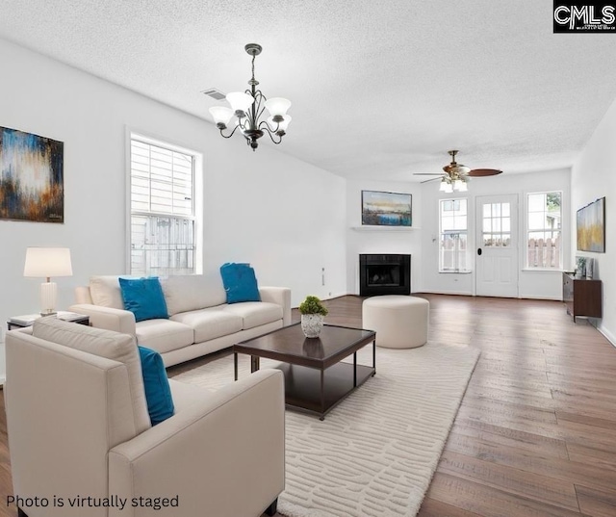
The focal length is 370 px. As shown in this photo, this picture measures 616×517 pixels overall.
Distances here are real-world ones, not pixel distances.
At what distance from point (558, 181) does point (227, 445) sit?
869cm

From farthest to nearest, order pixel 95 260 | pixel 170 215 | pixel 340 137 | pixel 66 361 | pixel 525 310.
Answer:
1. pixel 525 310
2. pixel 340 137
3. pixel 170 215
4. pixel 95 260
5. pixel 66 361

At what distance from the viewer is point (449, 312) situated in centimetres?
631

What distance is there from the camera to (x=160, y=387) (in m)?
1.26

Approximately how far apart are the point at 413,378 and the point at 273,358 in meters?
1.28

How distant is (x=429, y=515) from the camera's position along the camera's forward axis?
154 cm

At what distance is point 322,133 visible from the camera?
17.4 feet

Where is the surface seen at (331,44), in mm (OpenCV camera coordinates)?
(192, -1737, 2977)

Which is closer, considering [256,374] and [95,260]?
[256,374]

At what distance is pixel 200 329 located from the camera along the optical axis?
3.38 metres

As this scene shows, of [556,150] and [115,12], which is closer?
[115,12]

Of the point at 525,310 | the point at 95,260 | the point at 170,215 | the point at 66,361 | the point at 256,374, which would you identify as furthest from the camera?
the point at 525,310

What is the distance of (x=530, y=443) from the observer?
2086 millimetres

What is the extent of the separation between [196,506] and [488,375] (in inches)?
111

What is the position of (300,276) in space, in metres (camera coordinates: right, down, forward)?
(-0.13, 0.34, 6.82)

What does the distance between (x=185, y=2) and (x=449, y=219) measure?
25.3 ft

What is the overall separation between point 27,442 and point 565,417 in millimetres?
2937

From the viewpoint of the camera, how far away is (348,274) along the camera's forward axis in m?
8.58

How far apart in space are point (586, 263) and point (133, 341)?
259 inches

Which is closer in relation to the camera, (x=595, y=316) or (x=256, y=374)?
(x=256, y=374)

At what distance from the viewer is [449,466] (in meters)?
1.88

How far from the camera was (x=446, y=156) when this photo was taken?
256 inches

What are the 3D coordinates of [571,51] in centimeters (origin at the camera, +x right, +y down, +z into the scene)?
(221, -174, 307)
